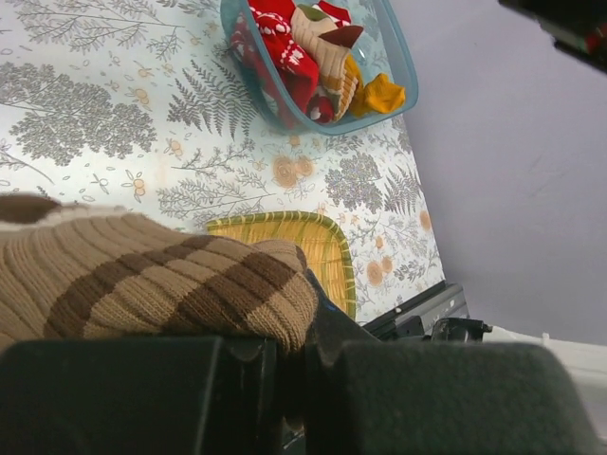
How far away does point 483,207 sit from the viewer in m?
0.710

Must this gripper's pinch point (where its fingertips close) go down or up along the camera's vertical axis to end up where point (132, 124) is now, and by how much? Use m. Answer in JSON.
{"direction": "up", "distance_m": 0.122}

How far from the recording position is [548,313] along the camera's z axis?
2.172 feet

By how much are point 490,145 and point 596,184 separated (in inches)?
6.90

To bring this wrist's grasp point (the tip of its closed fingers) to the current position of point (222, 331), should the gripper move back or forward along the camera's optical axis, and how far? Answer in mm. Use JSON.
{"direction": "back", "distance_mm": 70}

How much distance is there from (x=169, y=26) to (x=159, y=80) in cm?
7.3

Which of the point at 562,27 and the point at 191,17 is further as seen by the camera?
the point at 191,17

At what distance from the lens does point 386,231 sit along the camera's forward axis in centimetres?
63.1

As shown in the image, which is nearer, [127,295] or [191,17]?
[127,295]

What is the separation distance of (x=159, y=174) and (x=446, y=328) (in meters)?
0.404

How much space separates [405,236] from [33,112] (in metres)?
0.563

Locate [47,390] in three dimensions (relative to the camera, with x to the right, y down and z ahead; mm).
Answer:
(-21, 14, 31)

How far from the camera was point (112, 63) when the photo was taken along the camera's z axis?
1.178ft

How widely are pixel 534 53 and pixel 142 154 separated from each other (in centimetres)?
65.2

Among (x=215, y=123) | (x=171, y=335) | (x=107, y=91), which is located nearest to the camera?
(x=171, y=335)

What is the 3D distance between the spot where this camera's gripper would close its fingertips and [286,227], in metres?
0.293

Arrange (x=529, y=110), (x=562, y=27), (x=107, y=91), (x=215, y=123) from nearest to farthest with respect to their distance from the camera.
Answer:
(x=562, y=27) < (x=107, y=91) < (x=215, y=123) < (x=529, y=110)

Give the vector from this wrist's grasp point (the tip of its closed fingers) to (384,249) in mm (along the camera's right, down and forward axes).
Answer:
(148, 13, 466)

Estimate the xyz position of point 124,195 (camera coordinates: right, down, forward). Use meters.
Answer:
(-0.159, -0.033, 0.343)

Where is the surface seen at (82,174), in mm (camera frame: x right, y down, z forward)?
(-186, -49, 321)

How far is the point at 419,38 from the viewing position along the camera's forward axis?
2.462 ft

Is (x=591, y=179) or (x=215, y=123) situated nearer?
(x=215, y=123)

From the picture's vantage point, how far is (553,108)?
613 millimetres

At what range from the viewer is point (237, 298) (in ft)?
0.254

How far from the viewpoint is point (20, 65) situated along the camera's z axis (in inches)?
12.01

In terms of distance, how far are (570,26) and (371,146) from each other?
496 mm

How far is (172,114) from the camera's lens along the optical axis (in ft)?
1.293
